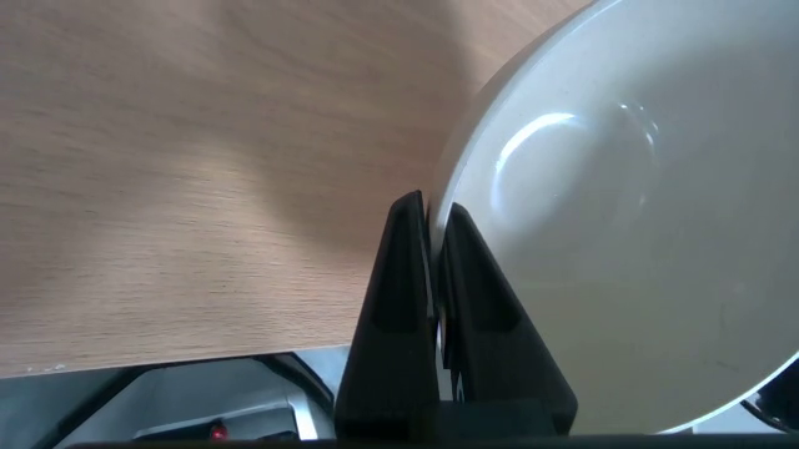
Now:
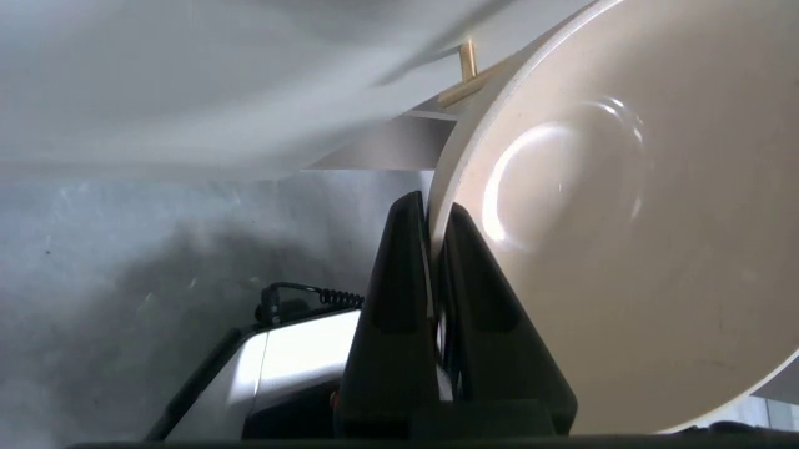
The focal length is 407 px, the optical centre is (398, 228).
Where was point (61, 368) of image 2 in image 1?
out of view
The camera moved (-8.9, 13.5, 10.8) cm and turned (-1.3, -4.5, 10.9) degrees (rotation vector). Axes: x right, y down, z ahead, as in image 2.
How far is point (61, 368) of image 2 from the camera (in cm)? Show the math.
Same point in image 1: out of view, so can't triangulate
Estimated depth: about 55.1 cm
